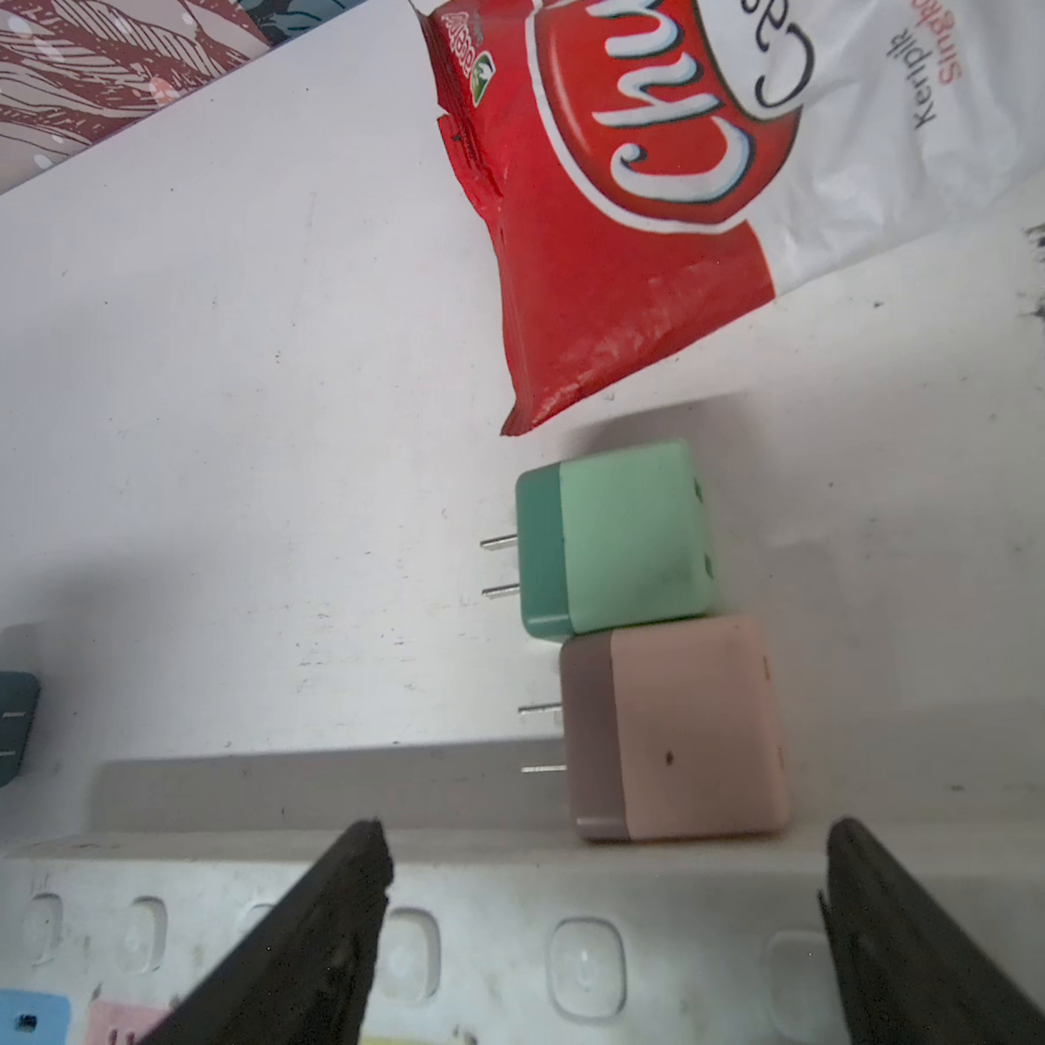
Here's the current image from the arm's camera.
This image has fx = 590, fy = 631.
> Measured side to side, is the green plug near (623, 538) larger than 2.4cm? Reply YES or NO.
YES
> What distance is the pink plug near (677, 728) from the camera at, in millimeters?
It's 123mm away.
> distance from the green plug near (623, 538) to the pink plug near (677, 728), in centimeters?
Approximately 4.1cm.
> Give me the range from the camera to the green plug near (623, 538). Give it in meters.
About 0.138m from the camera.
